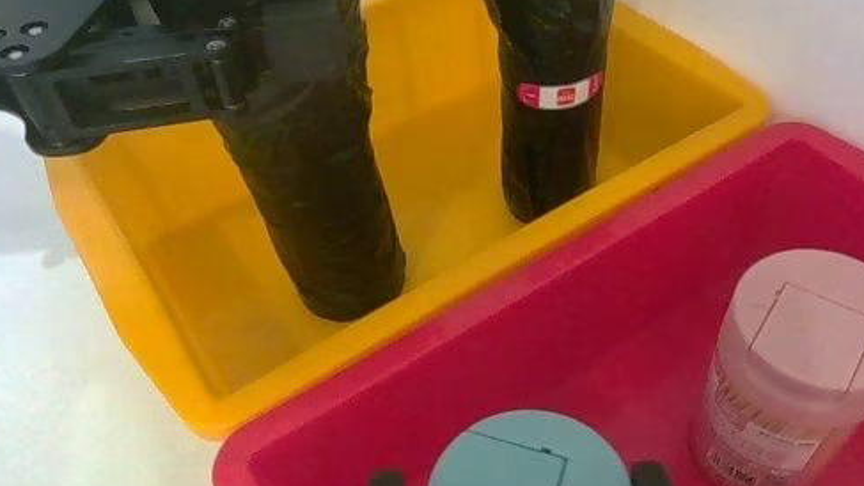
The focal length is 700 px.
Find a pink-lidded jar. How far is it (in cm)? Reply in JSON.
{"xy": [799, 373], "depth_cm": 18.1}
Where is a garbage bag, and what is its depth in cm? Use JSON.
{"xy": [302, 144], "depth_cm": 21.5}
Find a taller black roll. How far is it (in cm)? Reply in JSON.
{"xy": [550, 55], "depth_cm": 24.9}
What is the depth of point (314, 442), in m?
0.202
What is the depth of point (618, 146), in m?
0.337
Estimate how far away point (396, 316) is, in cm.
21.2
